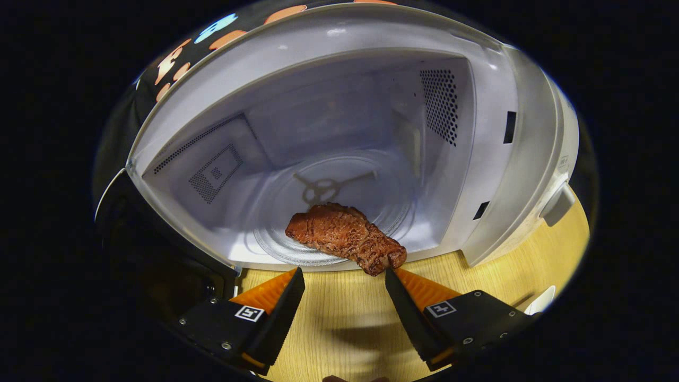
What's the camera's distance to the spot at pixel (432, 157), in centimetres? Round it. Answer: 13 cm.
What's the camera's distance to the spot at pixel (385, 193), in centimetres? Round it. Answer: 22 cm.
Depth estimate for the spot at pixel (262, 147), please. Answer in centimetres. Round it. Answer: 32 cm.
